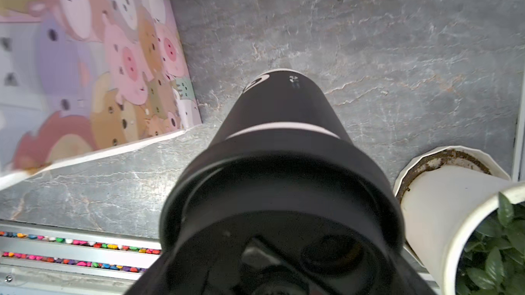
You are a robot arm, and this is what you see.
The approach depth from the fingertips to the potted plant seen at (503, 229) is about 9.8 cm.
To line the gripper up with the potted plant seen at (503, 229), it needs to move 20.3 cm to the right.
